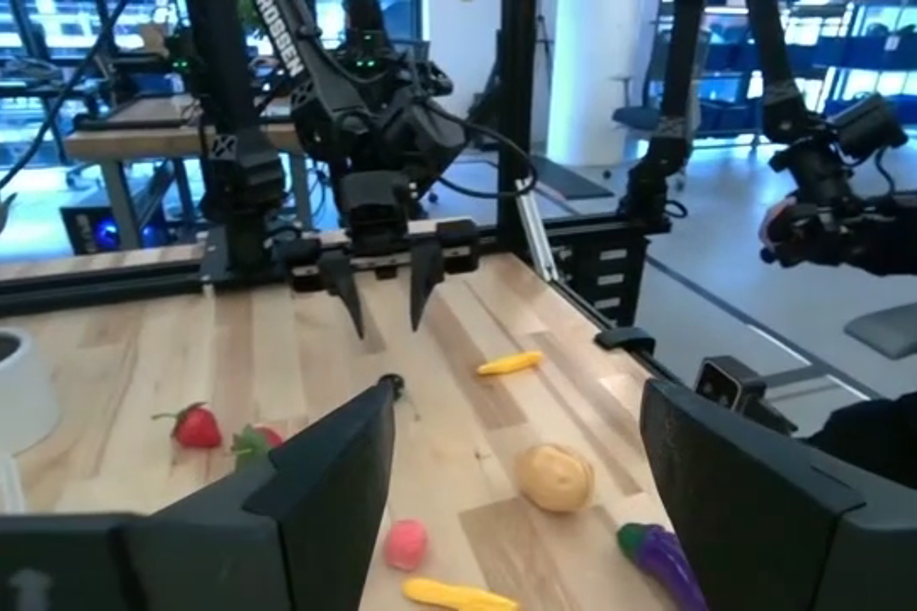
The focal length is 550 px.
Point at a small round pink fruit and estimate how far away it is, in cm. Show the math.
Pixel: (408, 537)
Endpoints: (399, 569), (412, 520)
Span in the image = √((412 − 399)² + (569 − 520)²) = 51 px
Actual span ≈ 2.9 cm
Distance = focal length × actual span / span in the image = 550 × 2.9 / 51 = 31.3 cm
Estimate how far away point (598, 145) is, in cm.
515.8
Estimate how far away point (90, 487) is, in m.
0.39
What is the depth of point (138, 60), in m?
2.97
